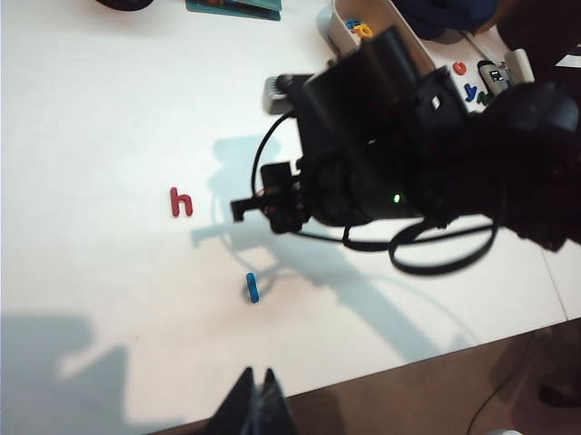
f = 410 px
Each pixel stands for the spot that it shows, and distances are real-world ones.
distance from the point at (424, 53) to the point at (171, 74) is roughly 36 cm
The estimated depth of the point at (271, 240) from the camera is 47 cm.
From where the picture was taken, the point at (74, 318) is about 37 cm away.
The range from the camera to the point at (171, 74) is 49 cm.
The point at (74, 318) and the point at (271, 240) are 21 cm apart.
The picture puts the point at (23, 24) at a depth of 45 cm.
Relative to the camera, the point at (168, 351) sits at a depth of 39 cm.
